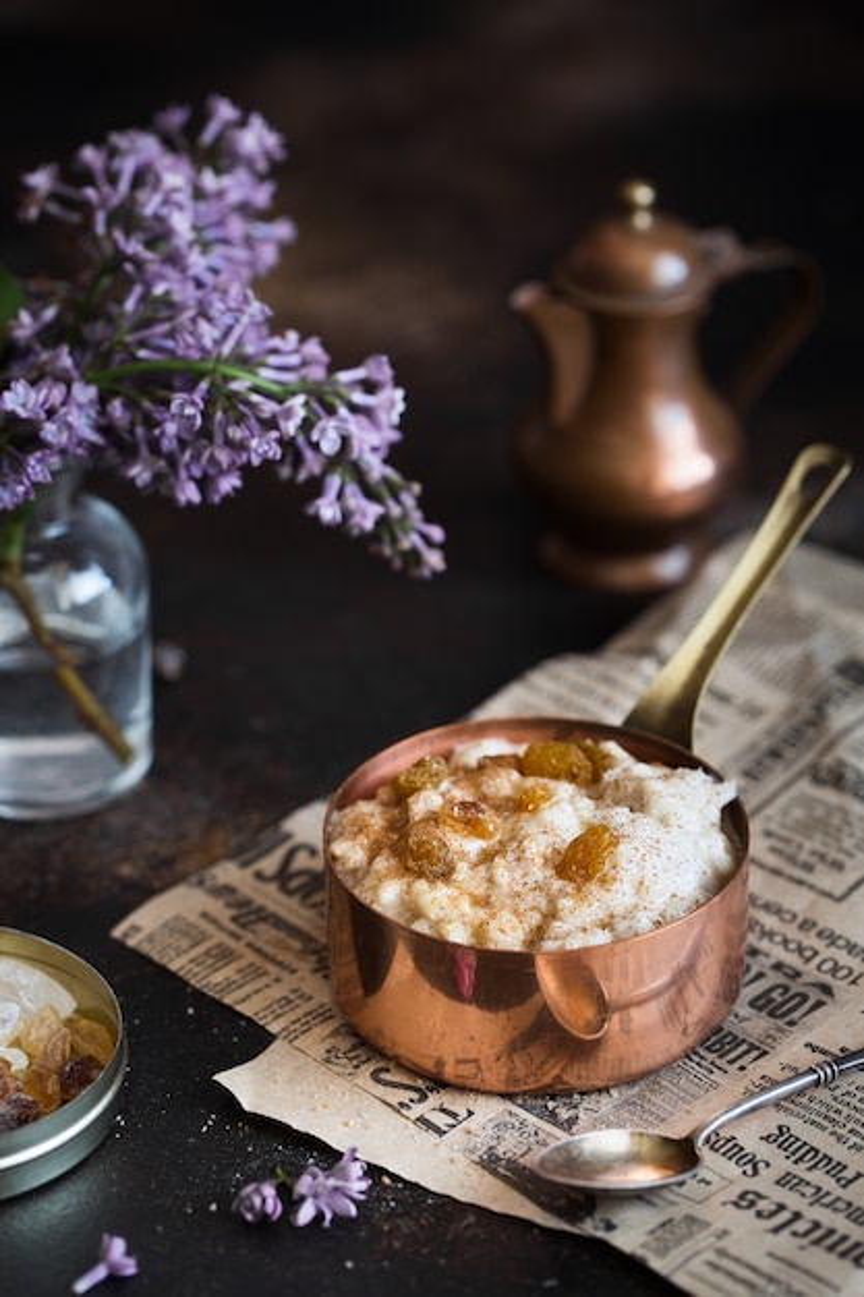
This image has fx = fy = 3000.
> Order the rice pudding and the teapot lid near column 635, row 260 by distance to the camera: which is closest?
the rice pudding
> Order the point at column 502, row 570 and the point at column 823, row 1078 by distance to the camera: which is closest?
the point at column 823, row 1078
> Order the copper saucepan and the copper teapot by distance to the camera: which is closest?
the copper saucepan
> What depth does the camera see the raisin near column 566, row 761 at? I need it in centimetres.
approximately 80.0 cm
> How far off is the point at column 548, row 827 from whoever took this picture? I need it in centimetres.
approximately 76.9 cm
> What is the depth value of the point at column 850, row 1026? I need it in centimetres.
approximately 78.9 cm
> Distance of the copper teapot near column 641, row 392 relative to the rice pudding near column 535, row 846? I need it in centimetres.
approximately 24.6 cm
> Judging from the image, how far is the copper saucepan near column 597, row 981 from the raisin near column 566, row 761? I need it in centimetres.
approximately 8.1 cm
